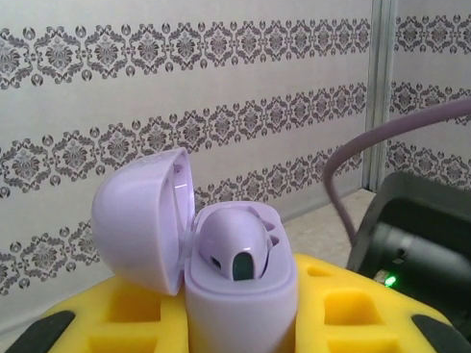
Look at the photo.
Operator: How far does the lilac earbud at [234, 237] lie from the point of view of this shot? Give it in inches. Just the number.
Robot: 2.5
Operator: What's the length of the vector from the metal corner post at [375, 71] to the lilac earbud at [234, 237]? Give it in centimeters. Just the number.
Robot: 83.9
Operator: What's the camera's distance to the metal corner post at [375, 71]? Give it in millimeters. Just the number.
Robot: 831
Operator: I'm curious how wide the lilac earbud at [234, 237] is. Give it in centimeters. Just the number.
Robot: 1.3
